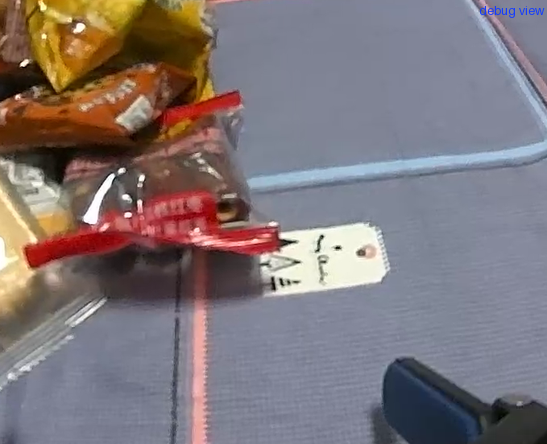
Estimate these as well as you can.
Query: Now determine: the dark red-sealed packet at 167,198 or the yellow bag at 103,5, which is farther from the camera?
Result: yellow bag
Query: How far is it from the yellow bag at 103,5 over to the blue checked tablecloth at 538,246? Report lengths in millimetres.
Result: 189
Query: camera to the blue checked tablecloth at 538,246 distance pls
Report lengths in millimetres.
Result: 201
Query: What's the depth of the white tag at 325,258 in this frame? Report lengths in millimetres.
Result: 207
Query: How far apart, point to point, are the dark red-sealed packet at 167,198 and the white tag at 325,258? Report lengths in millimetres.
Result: 58
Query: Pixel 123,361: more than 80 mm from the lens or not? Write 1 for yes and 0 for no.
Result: 1
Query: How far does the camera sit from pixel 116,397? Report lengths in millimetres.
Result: 175
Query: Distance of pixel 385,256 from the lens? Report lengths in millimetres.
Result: 204
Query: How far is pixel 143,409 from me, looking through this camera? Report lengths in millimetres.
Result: 173
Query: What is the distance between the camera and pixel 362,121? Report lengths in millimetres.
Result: 254
